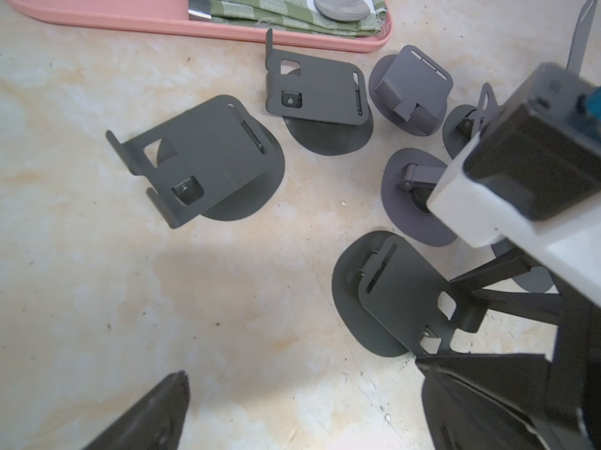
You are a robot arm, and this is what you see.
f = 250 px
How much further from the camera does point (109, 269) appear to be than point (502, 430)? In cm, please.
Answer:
7.8 centimetres
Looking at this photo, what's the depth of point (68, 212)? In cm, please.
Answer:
14.7 centimetres
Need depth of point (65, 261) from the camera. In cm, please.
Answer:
13.9 centimetres
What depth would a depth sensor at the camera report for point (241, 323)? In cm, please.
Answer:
15.2 centimetres
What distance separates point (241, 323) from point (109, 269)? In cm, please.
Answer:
8.1 centimetres
